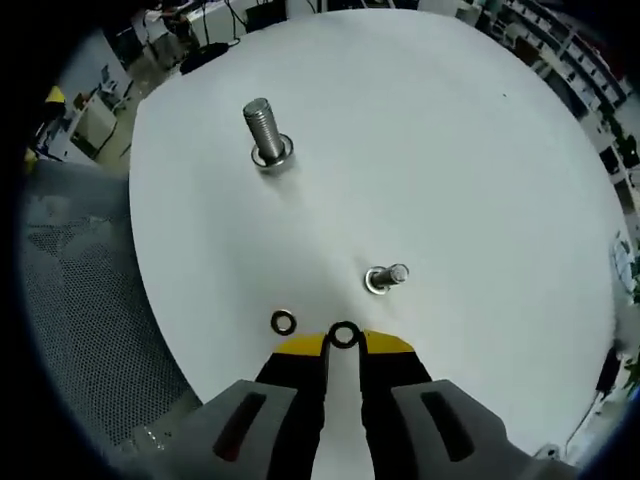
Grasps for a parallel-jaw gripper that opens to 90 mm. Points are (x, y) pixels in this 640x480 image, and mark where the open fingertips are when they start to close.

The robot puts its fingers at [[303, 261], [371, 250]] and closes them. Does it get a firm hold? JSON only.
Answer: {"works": false, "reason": "finger_hits_object"}

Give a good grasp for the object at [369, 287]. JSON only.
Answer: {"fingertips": [[349, 291], [417, 267]]}

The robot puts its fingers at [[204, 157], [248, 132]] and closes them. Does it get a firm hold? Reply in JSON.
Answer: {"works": false, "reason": "finger_hits_object"}

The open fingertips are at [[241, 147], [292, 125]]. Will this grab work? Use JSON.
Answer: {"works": true}

